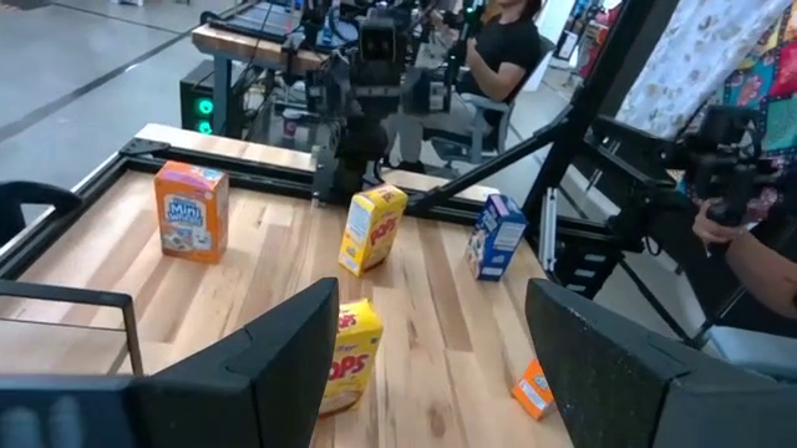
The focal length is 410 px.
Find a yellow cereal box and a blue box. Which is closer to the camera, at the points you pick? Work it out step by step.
Yellow cereal box: at (377, 207), depth ≈ 53.3 cm
Blue box: at (502, 223), depth ≈ 59.7 cm
Comparison: 53.3 < 59.7
Closer to the camera: yellow cereal box
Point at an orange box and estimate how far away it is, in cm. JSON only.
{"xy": [192, 187], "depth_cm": 47.3}
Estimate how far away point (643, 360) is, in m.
0.063
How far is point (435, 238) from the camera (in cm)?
73.1
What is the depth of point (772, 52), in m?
2.268
